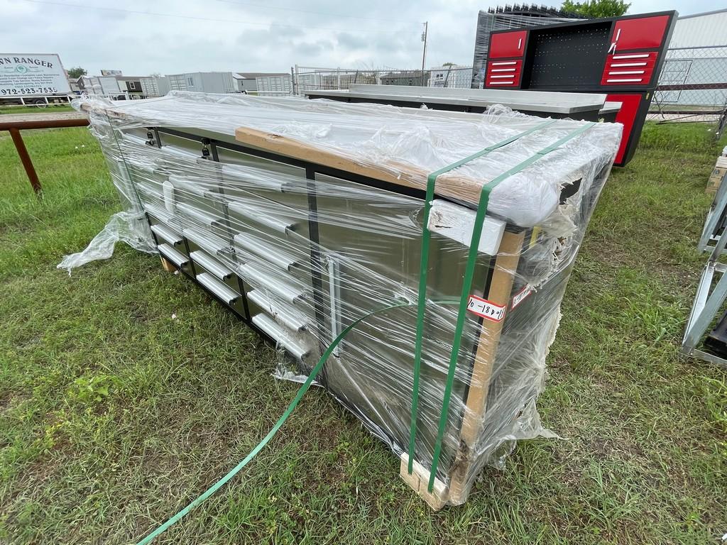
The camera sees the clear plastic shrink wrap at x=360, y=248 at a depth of 1.458 meters.
